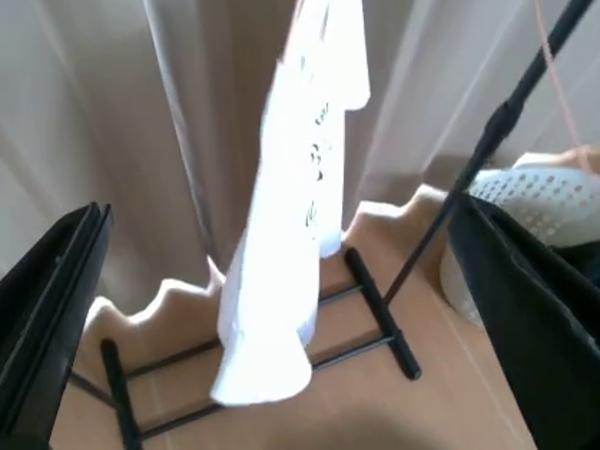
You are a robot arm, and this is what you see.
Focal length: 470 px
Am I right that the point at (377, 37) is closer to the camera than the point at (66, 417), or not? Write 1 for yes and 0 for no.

1

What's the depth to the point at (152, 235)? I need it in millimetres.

Around 1079 mm.

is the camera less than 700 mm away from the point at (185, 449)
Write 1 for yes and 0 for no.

0

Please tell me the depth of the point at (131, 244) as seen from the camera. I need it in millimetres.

Around 1066 mm.

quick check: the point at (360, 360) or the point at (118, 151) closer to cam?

The point at (118, 151).

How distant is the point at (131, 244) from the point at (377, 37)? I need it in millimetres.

Around 687 mm.

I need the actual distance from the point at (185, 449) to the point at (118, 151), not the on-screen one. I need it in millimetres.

Around 795 mm.

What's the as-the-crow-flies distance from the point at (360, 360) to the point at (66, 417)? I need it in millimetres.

Around 815 mm.

